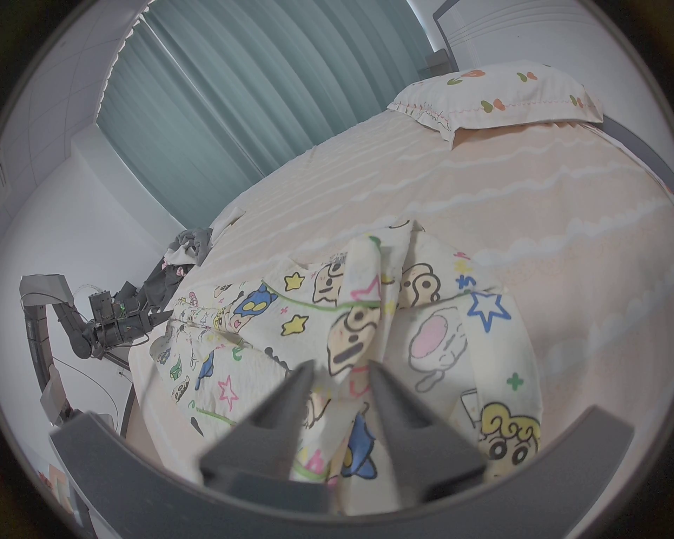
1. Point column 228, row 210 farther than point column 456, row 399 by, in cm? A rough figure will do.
111 cm
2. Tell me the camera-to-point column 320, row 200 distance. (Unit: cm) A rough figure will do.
32 cm
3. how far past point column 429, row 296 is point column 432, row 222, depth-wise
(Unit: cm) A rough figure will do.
6 cm
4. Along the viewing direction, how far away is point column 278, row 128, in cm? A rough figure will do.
116 cm
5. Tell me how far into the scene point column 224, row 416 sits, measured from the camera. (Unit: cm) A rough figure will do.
11 cm
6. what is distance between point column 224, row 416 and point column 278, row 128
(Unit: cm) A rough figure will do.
165 cm
